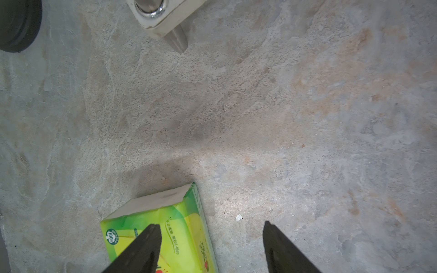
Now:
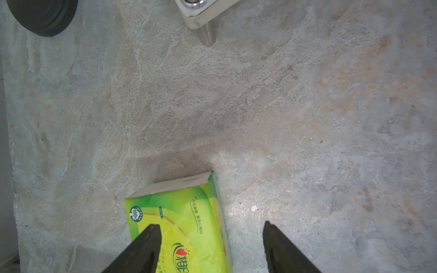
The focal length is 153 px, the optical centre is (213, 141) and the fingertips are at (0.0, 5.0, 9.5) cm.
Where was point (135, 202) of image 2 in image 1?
[110, 225]
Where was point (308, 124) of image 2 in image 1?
[288, 129]
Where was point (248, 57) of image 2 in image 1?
[223, 61]
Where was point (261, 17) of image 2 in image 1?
[233, 17]
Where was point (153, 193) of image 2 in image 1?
[129, 214]
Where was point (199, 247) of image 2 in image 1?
[177, 267]
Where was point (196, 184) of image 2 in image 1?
[170, 203]
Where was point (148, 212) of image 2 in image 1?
[124, 235]
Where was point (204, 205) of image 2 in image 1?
[179, 225]
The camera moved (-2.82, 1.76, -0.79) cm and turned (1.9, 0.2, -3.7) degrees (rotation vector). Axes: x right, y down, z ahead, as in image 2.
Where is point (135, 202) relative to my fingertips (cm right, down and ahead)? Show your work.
Match in image 1: (110, 225)
Lens distortion: small
Corrected for the turn = (110, 225) rotated by (-1.9, -0.2, 3.7) degrees = (102, 225)
Disparity in x = 102 − 135 = -33 px
Pixels from centre = 102 − 213 = -111 px
Depth = (focal length × move right − pixels from centre × move ahead) / disparity = (153 × (-2.82) − (-111) × (-0.79)) / (-33) = (-431.46 − 87.69) / (-33) = -519.15 / (-33) = 15.7 cm
Right of the camera ≈ -7.9 cm
Down from the camera ≈ 5.8 cm
Offset = (right, down, depth) − fingertips = (-7.9, 5.8, 15.7) − (0.0, 5.0, 9.5) = (-7.9, 0.8, 6.2) cm
If I closed now, would that point be between the fingertips? no
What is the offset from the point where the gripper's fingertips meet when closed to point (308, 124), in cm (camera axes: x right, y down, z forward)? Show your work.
Match in image 1: (288, 129)
Lens distortion: small
Corrected for the turn = (288, 129) rotated by (-1.9, -0.2, 3.7) degrees = (288, 139)
Disparity in x = 288 − 308 = -20 px
Pixels from centre = 288 − 213 = 75 px
Depth = (focal length × move right − pixels from centre × move ahead) / disparity = (153 × (-2.82) − 75 × (-0.79)) / (-20) = (-431.46 − (-59.25)) / (-20) = -372.21 / (-20) = 18.6 cm
Right of the camera = (x − centre x) × depth / focal length = (308 − 213) × 18.6 / 153 = 11.5 cm
Down from the camera = (y − centre y) × depth / focal length = (124 − 141) × 18.6 / 153 = -2.1 cm
Offset = (right, down, depth) − fingertips = (11.5, -2.1, 18.6) − (0.0, 5.0, 9.5) = (11.5, -7.1, 9.1) cm
If I closed now, would that point be between the fingertips? no
